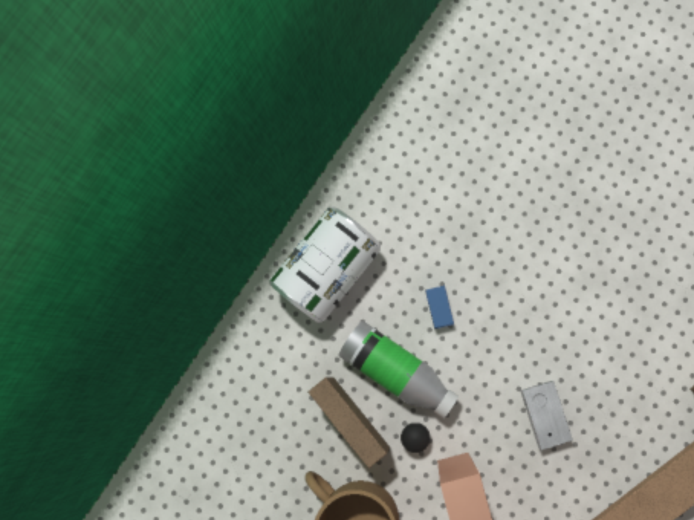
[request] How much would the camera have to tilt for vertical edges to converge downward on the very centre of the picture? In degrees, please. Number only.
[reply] 11
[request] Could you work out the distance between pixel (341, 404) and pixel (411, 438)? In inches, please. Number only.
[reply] 3.5
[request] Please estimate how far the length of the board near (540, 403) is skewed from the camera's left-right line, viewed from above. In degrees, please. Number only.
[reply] 74
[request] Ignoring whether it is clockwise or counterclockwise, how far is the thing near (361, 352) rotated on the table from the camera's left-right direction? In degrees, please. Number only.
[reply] 35
